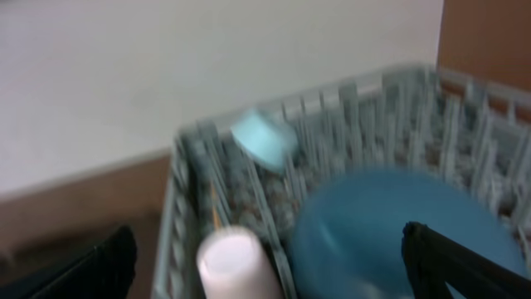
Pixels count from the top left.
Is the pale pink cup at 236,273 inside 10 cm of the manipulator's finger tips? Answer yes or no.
No
